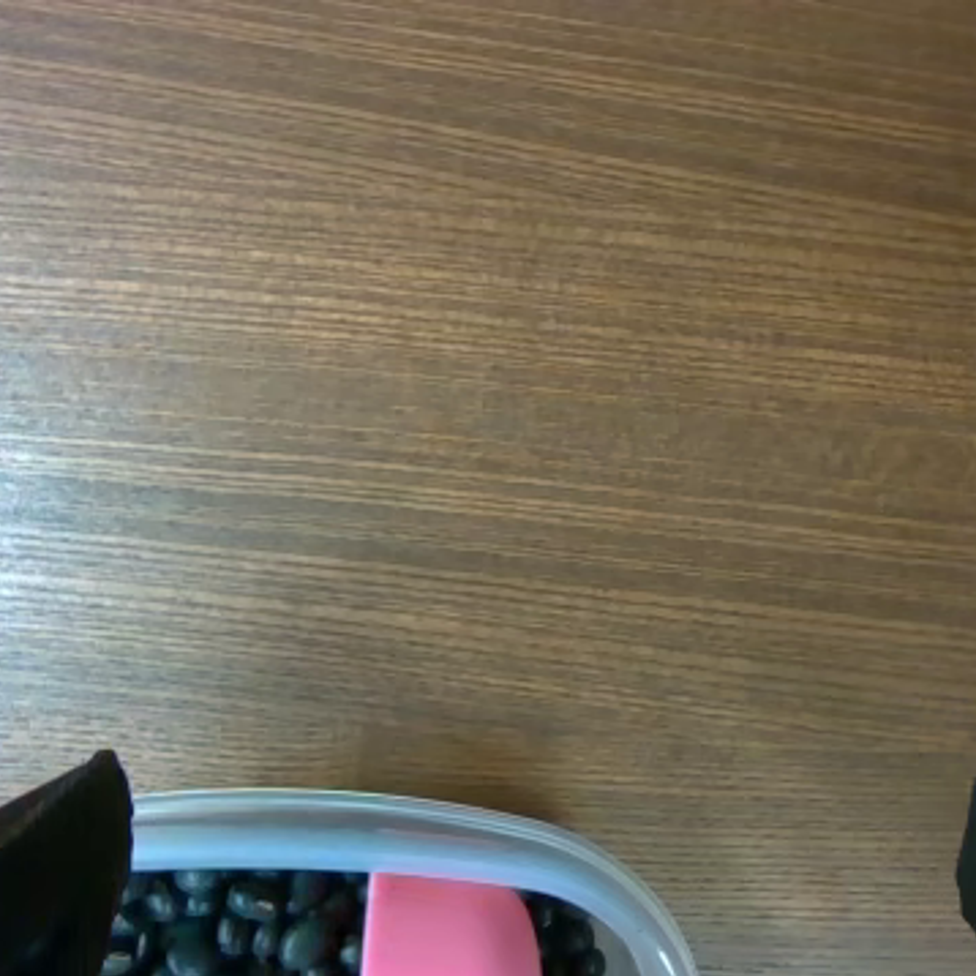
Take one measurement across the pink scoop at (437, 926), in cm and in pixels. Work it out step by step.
Real span: about 3.2 cm
Opposite edges: (366, 926), (530, 926)
Span in pixels = 530 - 366 = 164 px
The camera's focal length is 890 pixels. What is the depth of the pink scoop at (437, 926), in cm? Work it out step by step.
Distance from the camera = focal length * real span / span in pixels = 890 * 3.2 / 164 = 17.4 cm
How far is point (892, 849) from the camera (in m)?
0.24
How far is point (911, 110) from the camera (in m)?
0.26
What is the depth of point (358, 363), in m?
0.24
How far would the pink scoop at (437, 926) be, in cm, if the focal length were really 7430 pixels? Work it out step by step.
Distance from the camera = focal length * real span / span in pixels = 7430 * 3.2 / 164 = 145.0 cm
